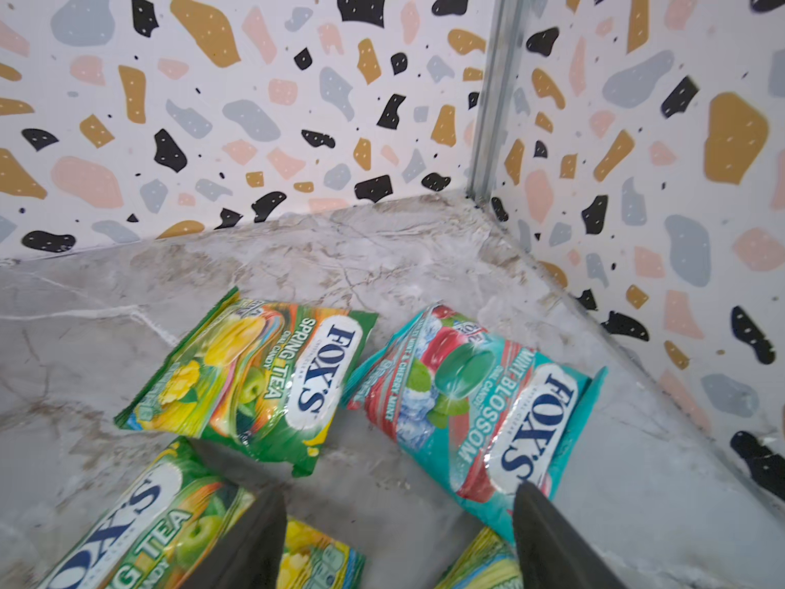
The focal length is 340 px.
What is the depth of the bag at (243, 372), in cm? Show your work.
Real span ≈ 11.2 cm
Edge pixels: (224, 443), (264, 301)
Span in the image = √((264 − 224)² + (443 − 301)²) = 148 px
Depth = focal length × real span / span in the image = 340 × 11.2 / 148 = 25.7 cm
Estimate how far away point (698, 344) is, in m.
0.30
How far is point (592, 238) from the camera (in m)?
0.39
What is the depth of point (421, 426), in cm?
22.4
